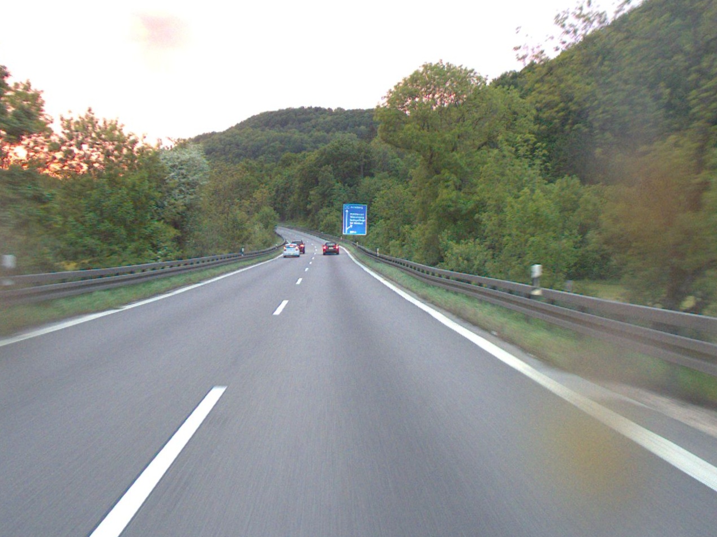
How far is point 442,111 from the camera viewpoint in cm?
7963

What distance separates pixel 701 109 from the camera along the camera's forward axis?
32.4m

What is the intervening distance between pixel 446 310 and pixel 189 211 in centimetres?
3879

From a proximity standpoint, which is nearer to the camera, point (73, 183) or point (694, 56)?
point (694, 56)

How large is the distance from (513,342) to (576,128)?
2394 cm

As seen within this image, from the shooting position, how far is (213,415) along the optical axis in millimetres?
8641

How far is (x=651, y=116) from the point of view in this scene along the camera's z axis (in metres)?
38.4

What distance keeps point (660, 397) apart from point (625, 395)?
0.38m

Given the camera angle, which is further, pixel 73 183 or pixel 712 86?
pixel 73 183

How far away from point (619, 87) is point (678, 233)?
30.5ft

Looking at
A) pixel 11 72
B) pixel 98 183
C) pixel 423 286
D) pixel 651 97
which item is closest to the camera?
pixel 11 72

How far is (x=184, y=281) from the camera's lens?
38346 mm

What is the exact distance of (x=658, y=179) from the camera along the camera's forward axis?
34736mm

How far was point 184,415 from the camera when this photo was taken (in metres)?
8.60

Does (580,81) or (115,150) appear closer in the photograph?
(580,81)

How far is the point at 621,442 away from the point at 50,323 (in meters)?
14.1

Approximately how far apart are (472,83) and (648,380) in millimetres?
68536

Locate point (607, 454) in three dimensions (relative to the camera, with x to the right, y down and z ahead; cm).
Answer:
(194, 138, 717)

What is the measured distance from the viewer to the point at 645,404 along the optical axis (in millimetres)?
9780

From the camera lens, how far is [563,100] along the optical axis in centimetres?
4105

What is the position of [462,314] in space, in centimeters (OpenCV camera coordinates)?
(255, 107, 2259)

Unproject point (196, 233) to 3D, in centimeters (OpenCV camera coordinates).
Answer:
(-1214, -247, 6840)

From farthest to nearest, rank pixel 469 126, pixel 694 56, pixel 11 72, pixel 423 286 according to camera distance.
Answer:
pixel 469 126
pixel 694 56
pixel 423 286
pixel 11 72
